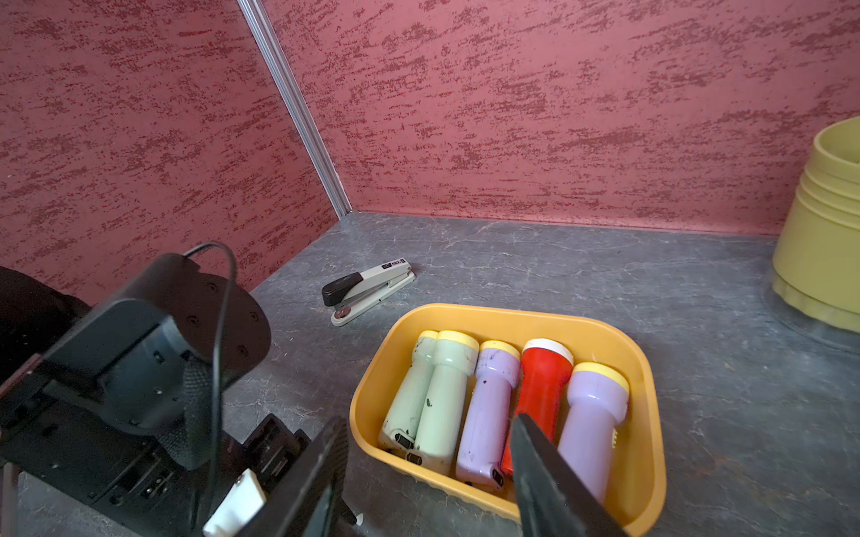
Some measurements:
- Give me the side offset to the shallow orange-yellow plastic tray at (x=595, y=342), measured from the fingertips. Use centimetres.
- I'd say 16 centimetres to the right.
- How far in front of the tool tip does the shallow orange-yellow plastic tray at (x=595, y=342) sit along the tool axis, ignoring sideways offset in centimetres?
- Roughly 16 centimetres ahead of the tips.
